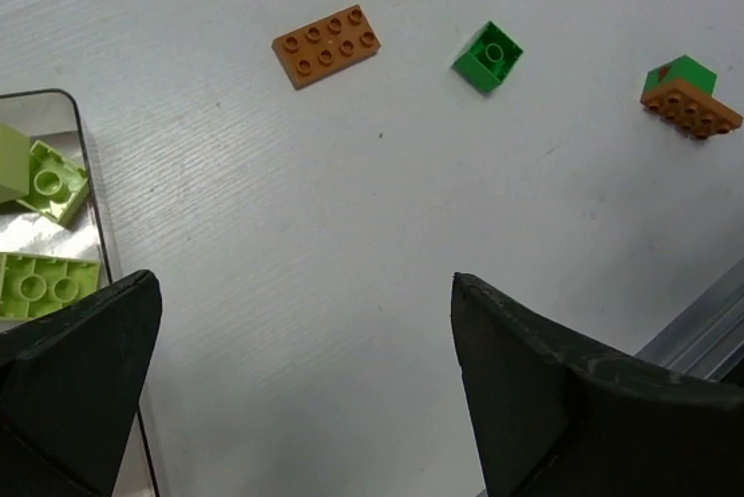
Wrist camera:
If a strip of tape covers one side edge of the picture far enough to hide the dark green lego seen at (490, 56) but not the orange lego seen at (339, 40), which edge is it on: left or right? Right
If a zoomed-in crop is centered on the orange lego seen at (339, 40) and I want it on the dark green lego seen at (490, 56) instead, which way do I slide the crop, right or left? Right
